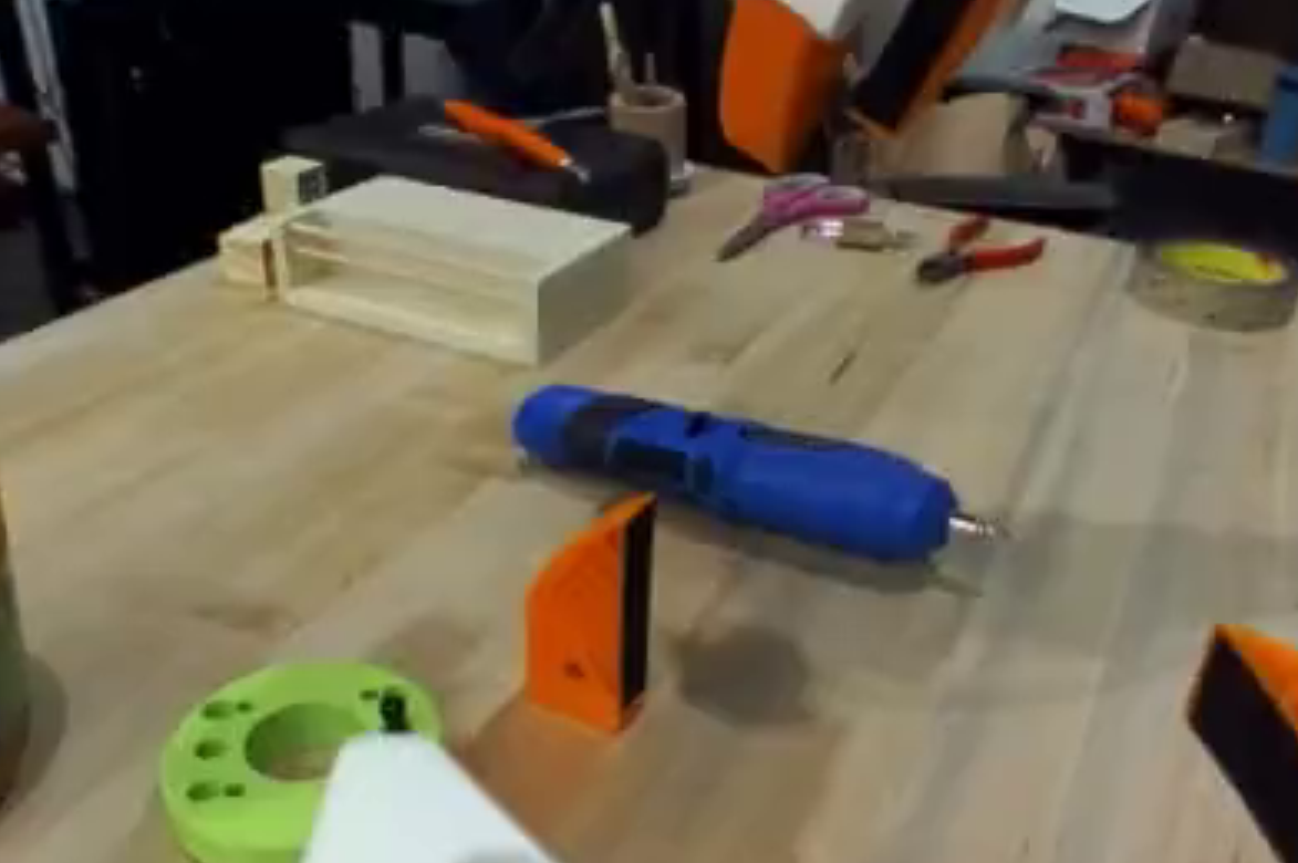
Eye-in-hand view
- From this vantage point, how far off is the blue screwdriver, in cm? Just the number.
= 50.7
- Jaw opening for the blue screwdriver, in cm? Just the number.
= 4.3
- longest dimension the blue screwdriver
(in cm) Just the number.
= 22.3
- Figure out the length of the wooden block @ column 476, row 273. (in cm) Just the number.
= 21.2
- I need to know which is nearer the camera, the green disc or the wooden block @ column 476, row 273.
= green disc
